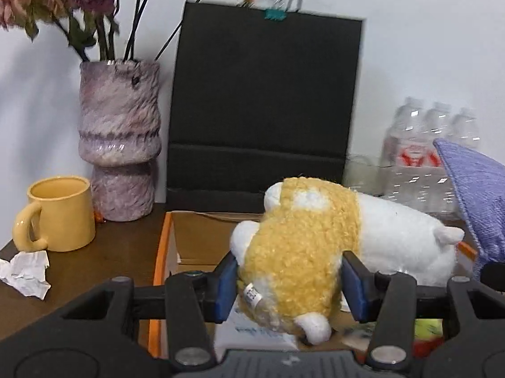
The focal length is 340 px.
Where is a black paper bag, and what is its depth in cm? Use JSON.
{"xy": [267, 100], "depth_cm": 44.3}
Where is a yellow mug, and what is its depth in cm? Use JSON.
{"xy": [58, 214], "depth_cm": 34.0}
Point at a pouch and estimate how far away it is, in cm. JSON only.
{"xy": [490, 203], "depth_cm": 20.3}
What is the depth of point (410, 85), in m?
0.575
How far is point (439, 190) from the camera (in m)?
0.603
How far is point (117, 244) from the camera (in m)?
0.403
